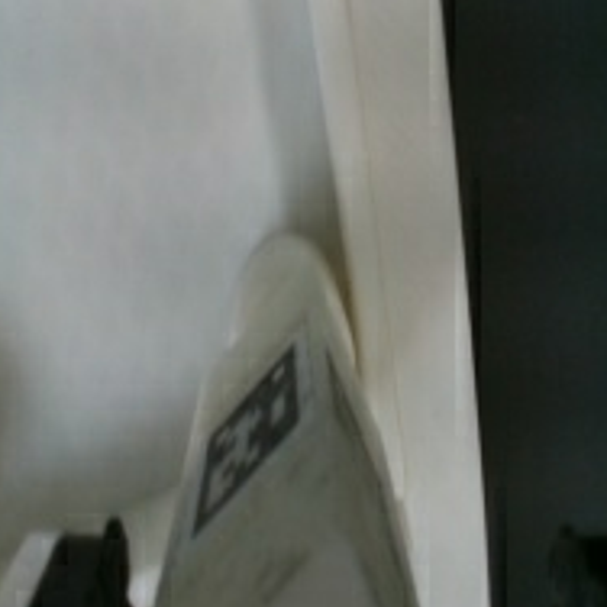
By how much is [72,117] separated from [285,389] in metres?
0.085

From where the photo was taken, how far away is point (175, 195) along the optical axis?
0.145 meters

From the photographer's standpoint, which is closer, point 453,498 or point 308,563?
point 308,563

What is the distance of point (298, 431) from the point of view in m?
0.080

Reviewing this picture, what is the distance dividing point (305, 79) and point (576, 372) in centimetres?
10.3

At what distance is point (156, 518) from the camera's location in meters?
0.155

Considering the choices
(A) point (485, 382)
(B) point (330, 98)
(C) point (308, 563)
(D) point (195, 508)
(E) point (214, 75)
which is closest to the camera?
(C) point (308, 563)

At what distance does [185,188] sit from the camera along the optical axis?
0.145 m

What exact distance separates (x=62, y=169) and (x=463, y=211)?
0.116 meters

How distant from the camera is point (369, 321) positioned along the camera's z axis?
128 mm

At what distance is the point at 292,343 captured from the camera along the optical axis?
0.104 m

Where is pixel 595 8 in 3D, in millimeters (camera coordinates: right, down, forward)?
(85, -48, 148)

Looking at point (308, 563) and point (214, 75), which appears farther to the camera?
point (214, 75)

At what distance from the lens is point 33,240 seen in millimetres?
144

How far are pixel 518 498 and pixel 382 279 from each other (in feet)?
0.265

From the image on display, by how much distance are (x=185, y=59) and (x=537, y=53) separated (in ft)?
0.331

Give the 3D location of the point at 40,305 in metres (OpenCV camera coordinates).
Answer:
(-0.075, 0.000, 0.147)

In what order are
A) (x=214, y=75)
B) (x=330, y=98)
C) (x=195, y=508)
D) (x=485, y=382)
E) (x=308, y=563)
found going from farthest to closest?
(x=485, y=382) > (x=214, y=75) > (x=330, y=98) > (x=195, y=508) > (x=308, y=563)

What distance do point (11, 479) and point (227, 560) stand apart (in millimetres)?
114

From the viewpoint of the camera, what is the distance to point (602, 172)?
0.156m

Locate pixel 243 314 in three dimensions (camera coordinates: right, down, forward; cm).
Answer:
(-1.7, 0.2, 14.4)

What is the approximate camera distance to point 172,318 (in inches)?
5.93

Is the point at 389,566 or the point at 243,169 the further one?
the point at 243,169
